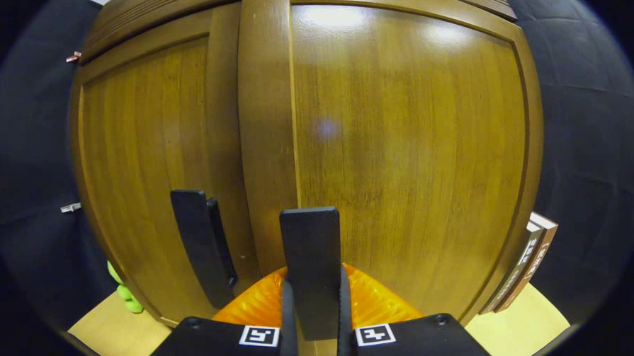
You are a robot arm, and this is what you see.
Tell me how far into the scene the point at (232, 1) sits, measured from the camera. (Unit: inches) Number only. 5.2
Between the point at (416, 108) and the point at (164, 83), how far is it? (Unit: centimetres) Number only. 20.9
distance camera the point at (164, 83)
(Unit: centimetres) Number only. 14.9
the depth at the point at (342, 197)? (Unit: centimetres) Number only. 16.5
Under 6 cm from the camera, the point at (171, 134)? No.
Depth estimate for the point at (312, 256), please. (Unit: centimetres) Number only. 12.0
